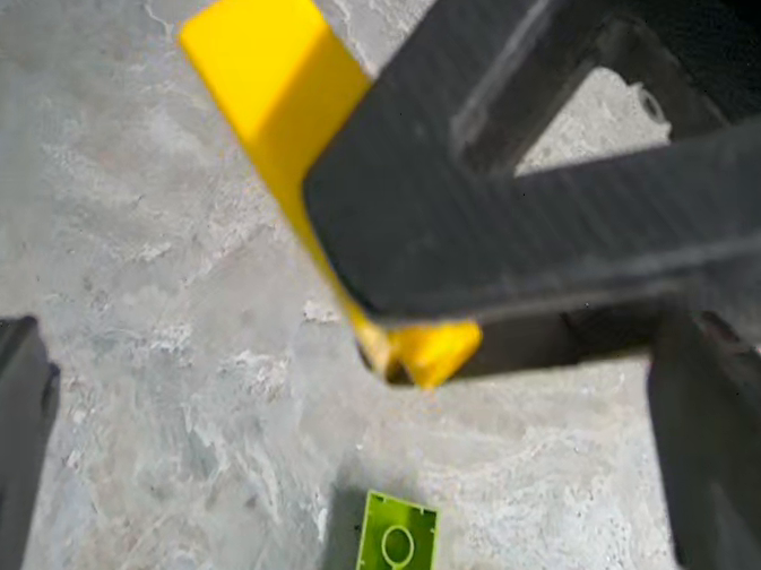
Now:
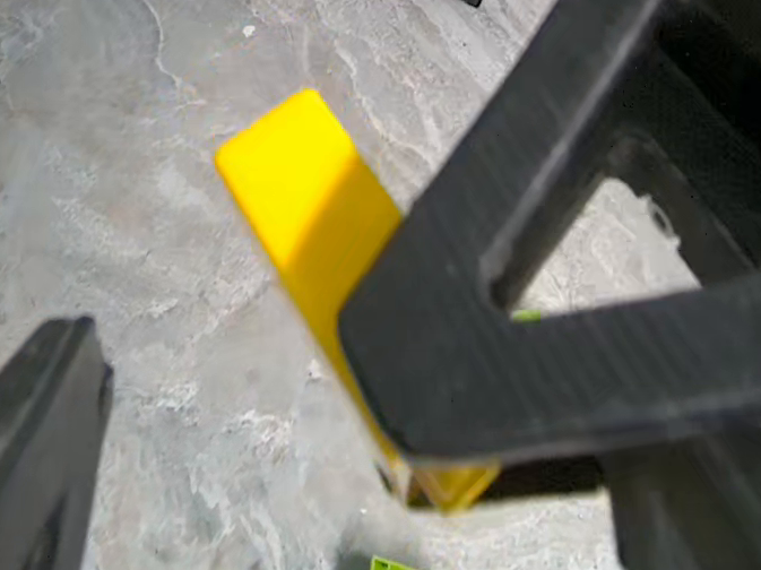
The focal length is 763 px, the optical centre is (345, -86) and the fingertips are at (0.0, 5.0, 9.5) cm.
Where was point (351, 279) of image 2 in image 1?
[316, 146]
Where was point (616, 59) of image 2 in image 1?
out of view
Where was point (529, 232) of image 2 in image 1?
[507, 100]
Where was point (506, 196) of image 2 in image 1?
[479, 56]
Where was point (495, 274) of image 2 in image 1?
[469, 138]
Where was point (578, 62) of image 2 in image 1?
out of view
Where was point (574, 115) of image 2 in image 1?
out of view
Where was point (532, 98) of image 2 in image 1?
out of view
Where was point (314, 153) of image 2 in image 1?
[284, 29]
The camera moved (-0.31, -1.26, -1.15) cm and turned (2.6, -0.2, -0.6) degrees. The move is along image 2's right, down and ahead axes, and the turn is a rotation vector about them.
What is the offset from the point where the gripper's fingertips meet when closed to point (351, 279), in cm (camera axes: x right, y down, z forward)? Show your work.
Match in image 1: (316, 146)
Lens distortion: small, but non-square pixels can throw off triangulation
Depth by eye: about 8.9 cm
Right of the camera: about 0.1 cm
Down from the camera: about 4.0 cm
Offset = (right, down, depth) - fingertips = (0.1, 4.0, 8.9) - (0.0, 5.0, 9.5) = (0.1, -1.0, -0.6) cm
If I closed now, would that point be between the fingertips? maybe
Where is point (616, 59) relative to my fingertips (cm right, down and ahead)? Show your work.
Match in image 1: out of view, so can't triangulate
Depth by eye: about 8.8 cm
Right of the camera = (x - centre x) * depth / focal length = (616 - 345) * 8.8 / 763 = 3.1 cm
Down from the camera = (y - centre y) * depth / focal length = (59 - (-86)) * 8.8 / 763 = 1.7 cm
Offset = (right, down, depth) - fingertips = (3.1, 1.7, 8.8) - (0.0, 5.0, 9.5) = (3.1, -3.3, -0.7) cm
If I closed now, would that point be between the fingertips? no
